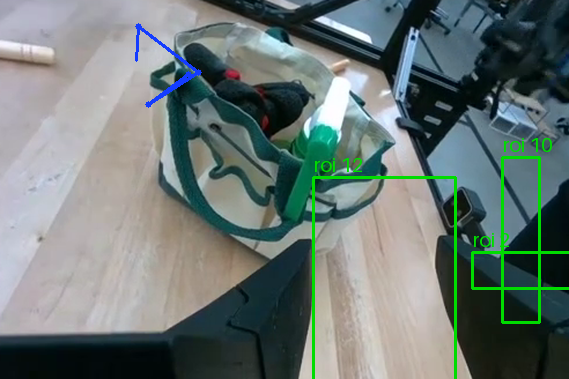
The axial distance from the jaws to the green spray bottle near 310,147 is 10.5 cm.
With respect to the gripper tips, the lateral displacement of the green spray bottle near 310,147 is 2.5 cm left.
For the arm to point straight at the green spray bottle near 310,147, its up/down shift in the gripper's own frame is 0.4 cm up.
